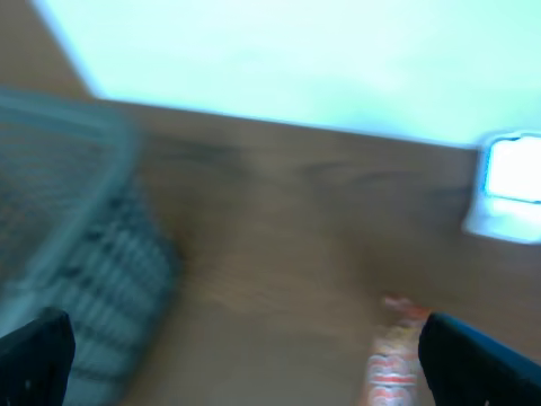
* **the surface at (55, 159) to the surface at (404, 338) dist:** 48.2 cm.
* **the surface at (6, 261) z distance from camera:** 49.8 cm.
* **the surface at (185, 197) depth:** 61.7 cm.
